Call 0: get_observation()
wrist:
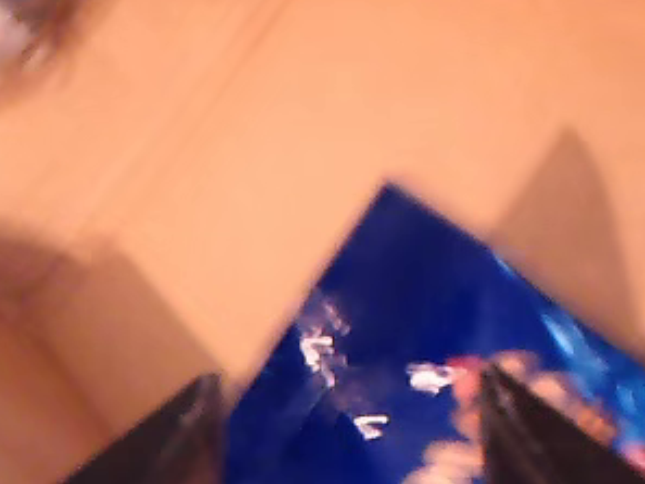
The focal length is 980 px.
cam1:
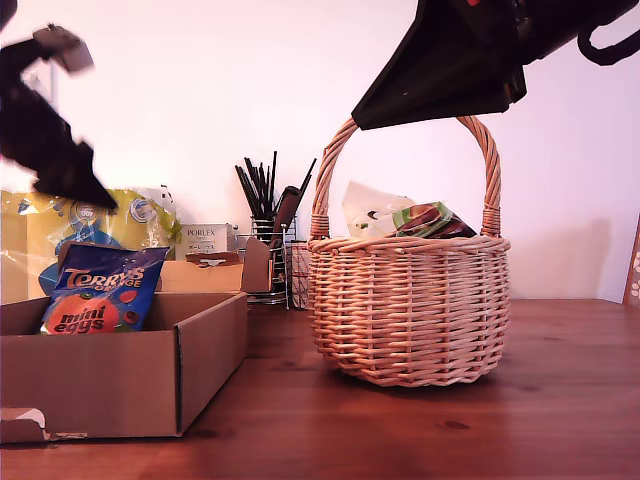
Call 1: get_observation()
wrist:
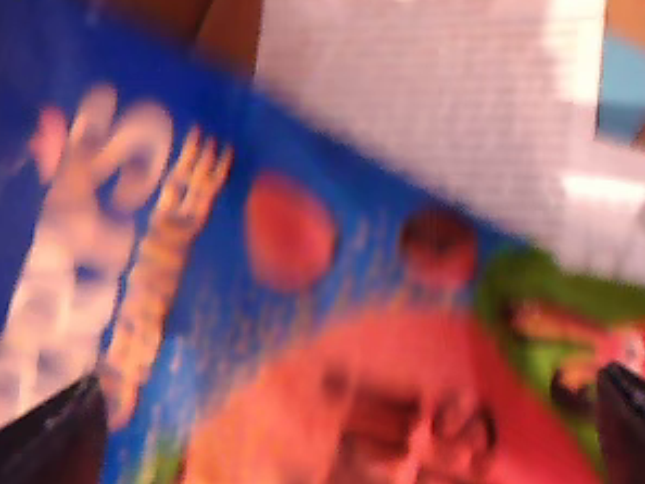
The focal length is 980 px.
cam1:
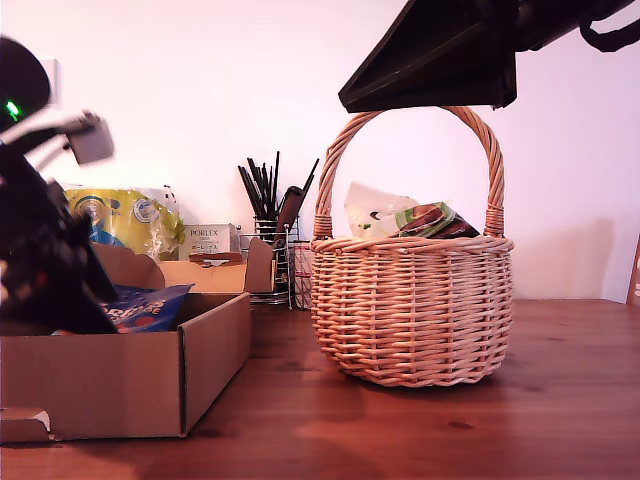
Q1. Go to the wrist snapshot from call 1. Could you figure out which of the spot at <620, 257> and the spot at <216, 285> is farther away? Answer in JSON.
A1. {"estimate": "spot at <620, 257>"}

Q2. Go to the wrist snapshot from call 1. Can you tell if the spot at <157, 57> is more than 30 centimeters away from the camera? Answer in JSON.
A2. {"estimate": false}

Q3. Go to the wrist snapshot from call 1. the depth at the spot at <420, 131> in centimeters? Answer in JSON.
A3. {"estimate_cm": 19}

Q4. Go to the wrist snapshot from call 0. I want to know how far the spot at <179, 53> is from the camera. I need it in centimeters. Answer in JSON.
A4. {"estimate_cm": 35}

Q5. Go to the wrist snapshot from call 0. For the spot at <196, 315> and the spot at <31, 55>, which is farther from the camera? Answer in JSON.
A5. {"estimate": "spot at <31, 55>"}

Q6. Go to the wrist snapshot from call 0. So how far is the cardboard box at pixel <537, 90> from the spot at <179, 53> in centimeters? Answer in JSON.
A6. {"estimate_cm": 15}

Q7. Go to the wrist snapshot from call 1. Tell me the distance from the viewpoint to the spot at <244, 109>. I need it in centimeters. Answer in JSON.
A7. {"estimate_cm": 15}

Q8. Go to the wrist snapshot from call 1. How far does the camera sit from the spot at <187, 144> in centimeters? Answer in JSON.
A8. {"estimate_cm": 15}

